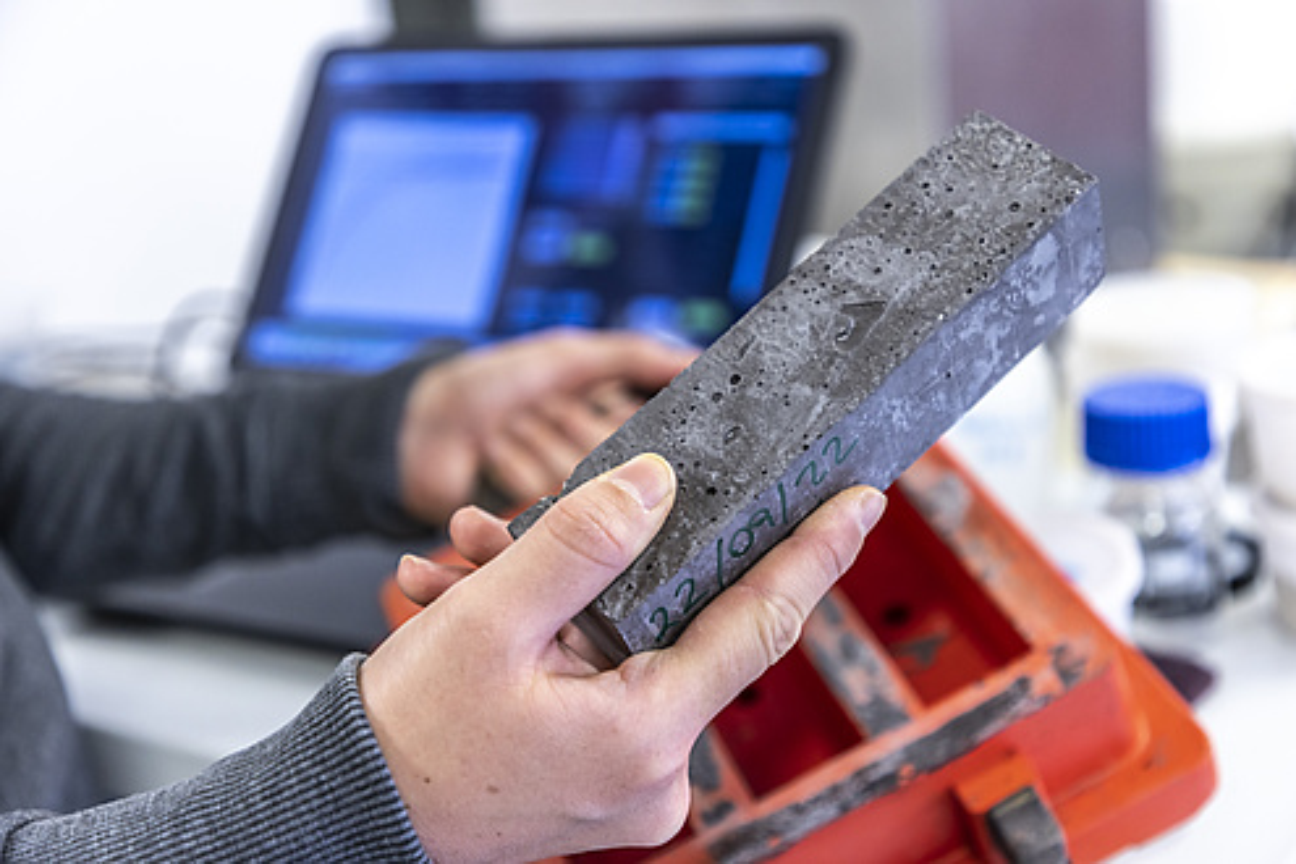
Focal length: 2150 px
The depth of the glass jar @ (1158, 485) is 787 mm.
As far as I can tell, the laptop @ (509, 236) is 962 mm from the camera.
The spot at (786, 713) lies at roughly 686 mm from the camera.
The actual distance between the glass jar @ (1158, 485) and the spot at (315, 223) is close to 431 mm.
The spot at (629, 318) has a depth from the camera of 925 mm.
Looking through the camera, the spot at (519, 255) is about 958 mm away.
As far as I can tell, the spot at (315, 223) is 1018 mm from the camera.
